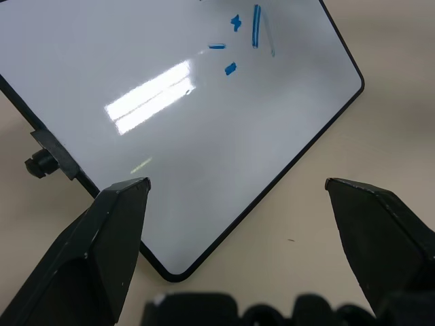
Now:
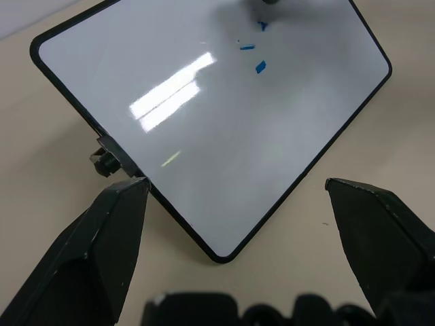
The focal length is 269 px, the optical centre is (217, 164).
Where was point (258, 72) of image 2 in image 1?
[227, 74]
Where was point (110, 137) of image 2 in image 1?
[48, 132]
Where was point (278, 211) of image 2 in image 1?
[241, 225]
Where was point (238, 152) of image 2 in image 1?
[200, 159]
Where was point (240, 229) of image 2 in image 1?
[197, 244]
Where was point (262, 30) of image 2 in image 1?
[235, 30]
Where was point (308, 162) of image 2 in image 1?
[276, 174]
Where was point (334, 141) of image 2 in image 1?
[304, 153]
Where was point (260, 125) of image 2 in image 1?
[227, 131]
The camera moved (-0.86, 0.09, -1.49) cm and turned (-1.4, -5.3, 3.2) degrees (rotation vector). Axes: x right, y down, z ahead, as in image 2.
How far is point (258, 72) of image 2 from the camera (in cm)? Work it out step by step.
Same point in image 1: (227, 74)
Lens distortion: small
Corrected for the turn = (227, 74) rotated by (1.4, 5.3, -3.2) degrees = (247, 65)
Disparity in x = 247 − 258 = -11 px
Pixels from centre = 247 − 217 = 30 px
Depth = (focal length × move right − pixels from centre × move ahead) ÷ disparity = (269 × (-0.86) − 30 × (-1.49)) ÷ (-11) = (-231.34 − (-44.7)) ÷ (-11) = -186.64 ÷ (-11) = 17.0 cm
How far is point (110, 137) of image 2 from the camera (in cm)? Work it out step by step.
Same point in image 1: (48, 132)
Lens distortion: small
Corrected for the turn = (48, 132) rotated by (1.4, 5.3, -3.2) degrees = (79, 135)
Disparity in x = 79 − 110 = -31 px
Pixels from centre = 79 − 217 = -138 px
Depth = (focal length × move right − pixels from centre × move ahead) ÷ disparity = (269 × (-0.86) − (-138) × (-1.49)) ÷ (-31) = (-231.34 − 205.62) ÷ (-31) = -436.96 ÷ (-31) = 14.1 cm
